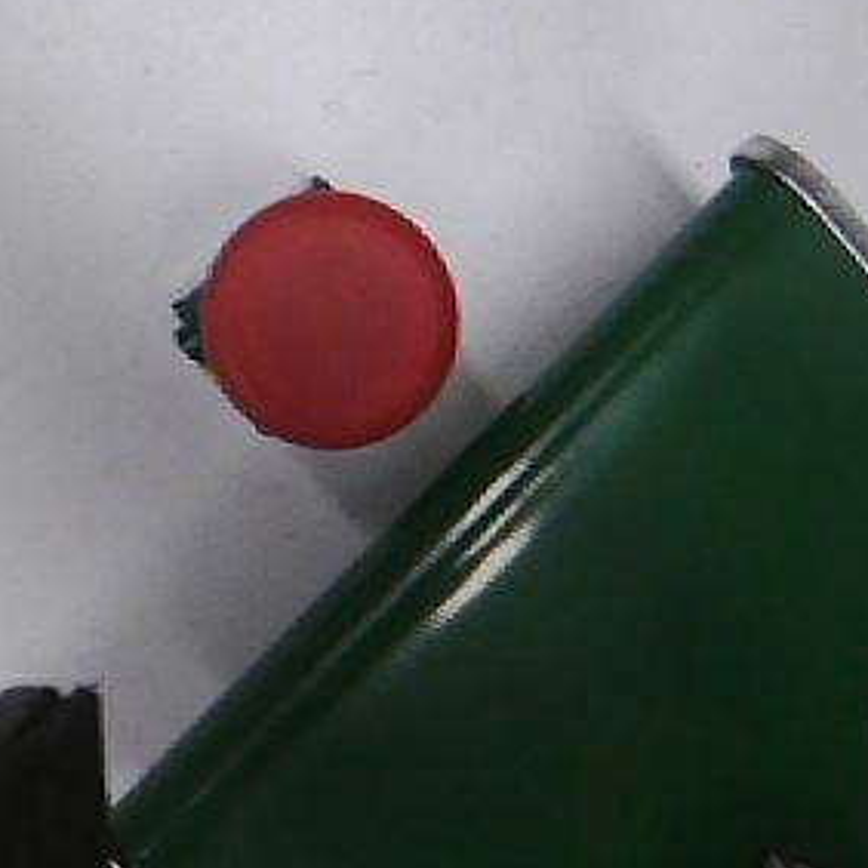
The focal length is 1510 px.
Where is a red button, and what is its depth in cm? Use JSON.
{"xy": [327, 297], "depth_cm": 22.3}
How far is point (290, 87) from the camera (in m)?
0.29
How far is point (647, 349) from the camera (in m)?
0.24
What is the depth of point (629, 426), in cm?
24.1
